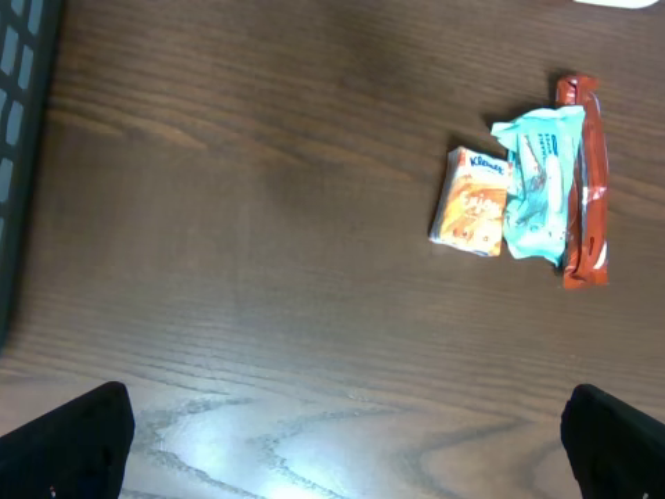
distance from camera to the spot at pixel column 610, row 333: 37.2 cm
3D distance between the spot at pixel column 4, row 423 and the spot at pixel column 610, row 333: 47.1 cm
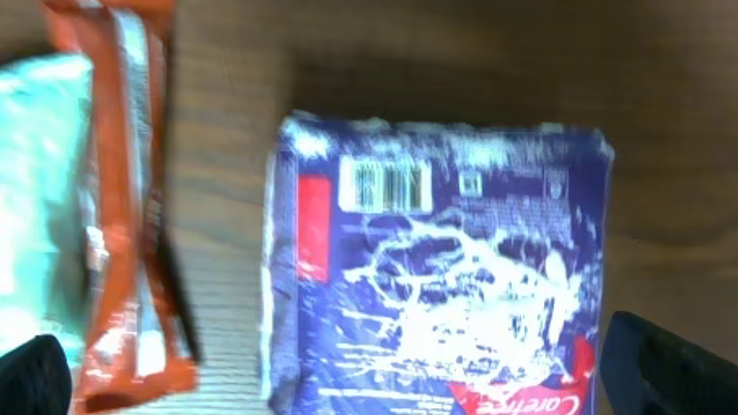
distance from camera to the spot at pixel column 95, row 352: 19.7 cm
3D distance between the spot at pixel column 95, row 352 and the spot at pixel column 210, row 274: 5.7 cm
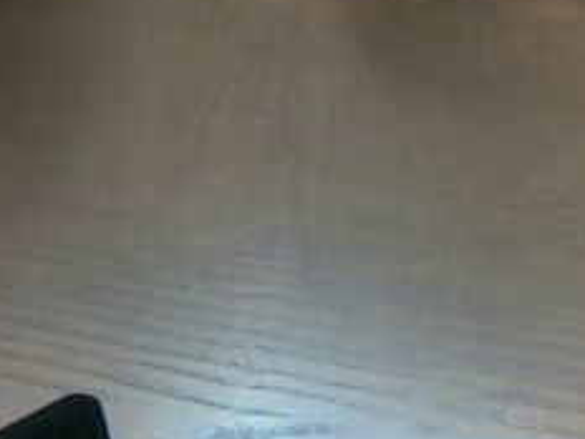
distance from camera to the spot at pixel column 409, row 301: 34.5 cm
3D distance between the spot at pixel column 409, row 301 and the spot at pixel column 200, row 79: 12.6 cm
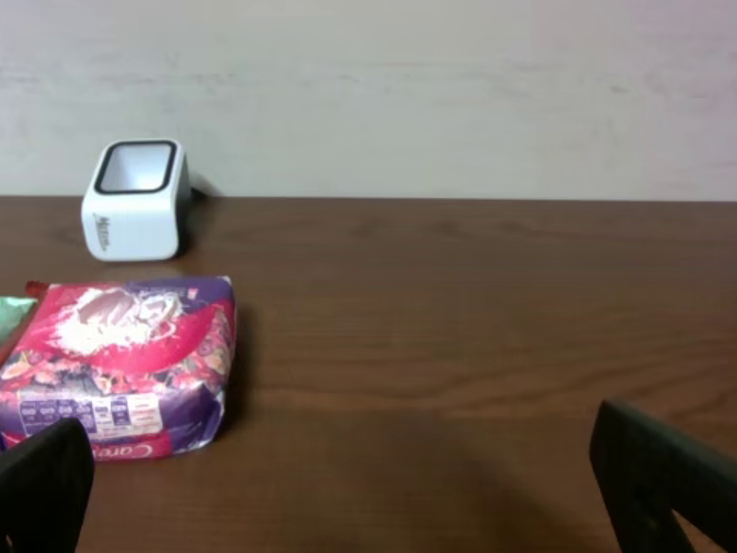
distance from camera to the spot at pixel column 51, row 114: 54.7 cm
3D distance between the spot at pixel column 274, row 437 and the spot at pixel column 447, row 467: 10.4 cm
